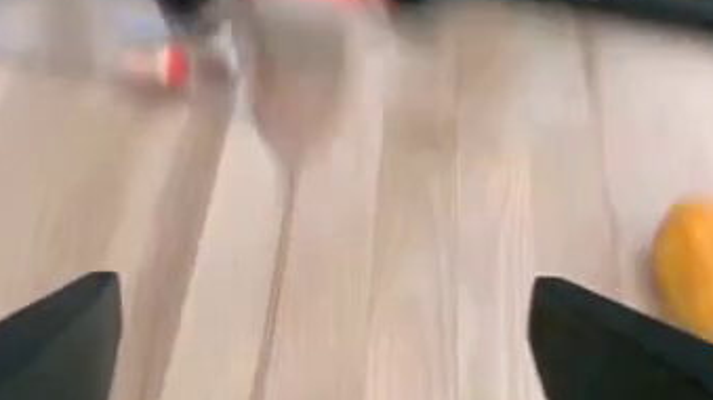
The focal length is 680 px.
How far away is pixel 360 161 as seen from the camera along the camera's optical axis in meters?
0.416

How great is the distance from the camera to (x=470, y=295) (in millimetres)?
378

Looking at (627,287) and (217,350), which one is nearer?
(217,350)

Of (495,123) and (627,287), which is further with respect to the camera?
(495,123)

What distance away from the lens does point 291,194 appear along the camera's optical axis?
1.285 ft

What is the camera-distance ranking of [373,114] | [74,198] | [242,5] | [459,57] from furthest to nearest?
1. [459,57]
2. [373,114]
3. [74,198]
4. [242,5]

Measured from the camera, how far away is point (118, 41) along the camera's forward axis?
1.409 ft

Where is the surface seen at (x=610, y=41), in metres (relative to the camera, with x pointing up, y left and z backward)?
(0.118, -0.186, -0.527)

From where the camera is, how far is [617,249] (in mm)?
416

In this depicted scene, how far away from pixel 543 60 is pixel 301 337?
0.280 meters

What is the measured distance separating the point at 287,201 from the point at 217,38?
13.5 centimetres

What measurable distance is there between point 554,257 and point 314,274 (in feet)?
0.457

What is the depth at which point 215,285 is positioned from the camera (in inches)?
13.74

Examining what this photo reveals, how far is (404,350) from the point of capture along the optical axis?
1.152 feet

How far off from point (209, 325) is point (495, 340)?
0.485ft

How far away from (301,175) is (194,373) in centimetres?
13.4

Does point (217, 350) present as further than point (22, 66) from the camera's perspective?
No

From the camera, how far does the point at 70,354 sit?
80 mm

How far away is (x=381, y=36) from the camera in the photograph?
48.4 cm

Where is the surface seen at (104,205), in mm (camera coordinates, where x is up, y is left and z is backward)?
(-3, 139, -362)

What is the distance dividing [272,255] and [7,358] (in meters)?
0.297

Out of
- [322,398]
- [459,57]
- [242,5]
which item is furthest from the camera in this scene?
[459,57]

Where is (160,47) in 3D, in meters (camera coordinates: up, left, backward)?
(0.096, 0.124, -0.416)
